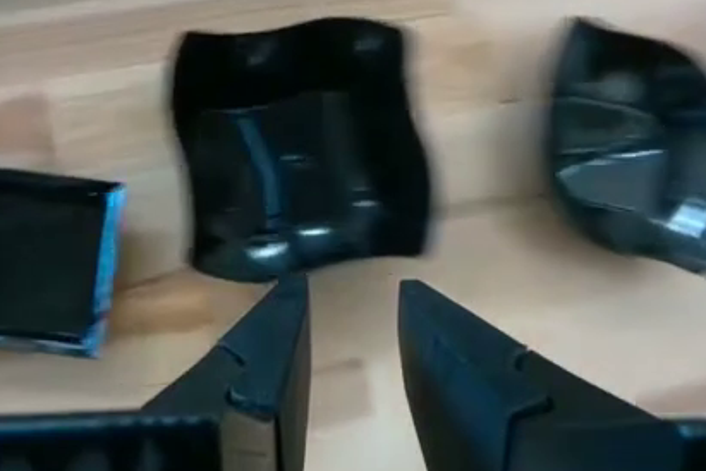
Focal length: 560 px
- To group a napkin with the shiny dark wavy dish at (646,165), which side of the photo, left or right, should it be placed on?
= right
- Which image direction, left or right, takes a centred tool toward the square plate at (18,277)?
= left
